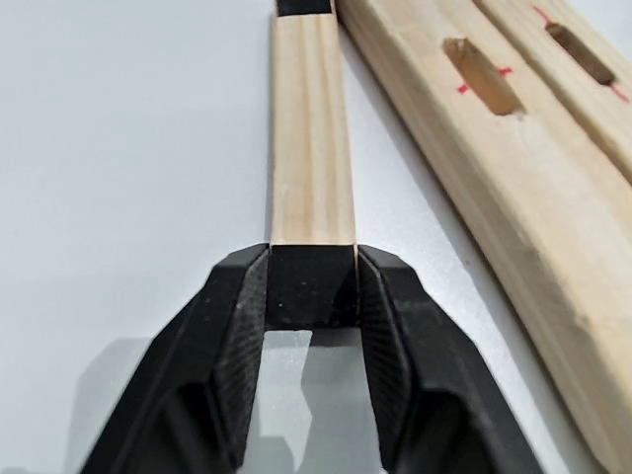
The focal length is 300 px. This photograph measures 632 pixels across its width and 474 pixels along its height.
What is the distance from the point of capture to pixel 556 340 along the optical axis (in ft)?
0.271

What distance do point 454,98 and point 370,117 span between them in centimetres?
3.7

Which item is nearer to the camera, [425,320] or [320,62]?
[425,320]

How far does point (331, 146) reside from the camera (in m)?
0.113

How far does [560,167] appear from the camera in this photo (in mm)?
99

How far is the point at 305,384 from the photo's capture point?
93mm

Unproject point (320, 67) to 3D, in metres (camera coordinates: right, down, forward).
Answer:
(0.003, -0.076, 0.129)

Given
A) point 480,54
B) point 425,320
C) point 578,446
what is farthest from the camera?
point 480,54

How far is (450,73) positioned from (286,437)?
5.63 inches

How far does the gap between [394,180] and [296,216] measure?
49mm

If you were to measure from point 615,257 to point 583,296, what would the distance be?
0.062 feet

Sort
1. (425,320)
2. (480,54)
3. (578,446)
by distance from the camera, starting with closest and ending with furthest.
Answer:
1. (425,320)
2. (578,446)
3. (480,54)

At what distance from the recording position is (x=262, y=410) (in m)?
0.089

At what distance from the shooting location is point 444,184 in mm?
116

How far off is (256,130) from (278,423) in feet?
0.375

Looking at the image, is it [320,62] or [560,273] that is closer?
[560,273]

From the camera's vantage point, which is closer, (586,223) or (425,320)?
(425,320)

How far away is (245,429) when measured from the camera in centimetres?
6.9

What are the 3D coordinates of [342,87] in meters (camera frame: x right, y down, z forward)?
(0.011, -0.065, 0.123)

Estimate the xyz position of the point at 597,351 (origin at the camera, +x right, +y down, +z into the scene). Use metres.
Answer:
(0.070, 0.026, 0.073)

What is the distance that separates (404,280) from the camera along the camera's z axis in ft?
0.232

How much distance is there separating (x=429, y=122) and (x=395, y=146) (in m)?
0.017

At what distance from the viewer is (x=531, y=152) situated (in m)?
0.102
